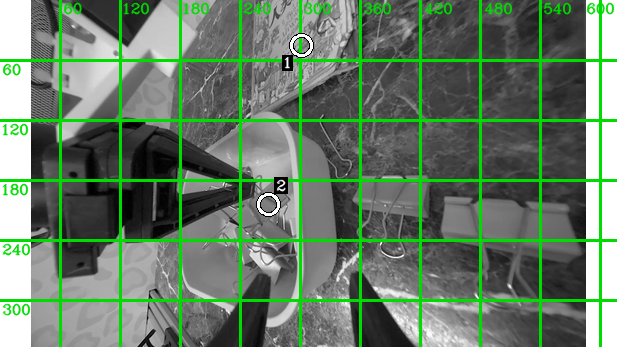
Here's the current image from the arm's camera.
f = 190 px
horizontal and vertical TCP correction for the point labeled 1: 0.9 centimetres to the left; 11.3 centimetres up
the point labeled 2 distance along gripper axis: 10.6 centimetres
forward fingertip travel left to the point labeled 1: 21.5 centimetres
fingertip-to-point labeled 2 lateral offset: 4.1 centimetres to the left
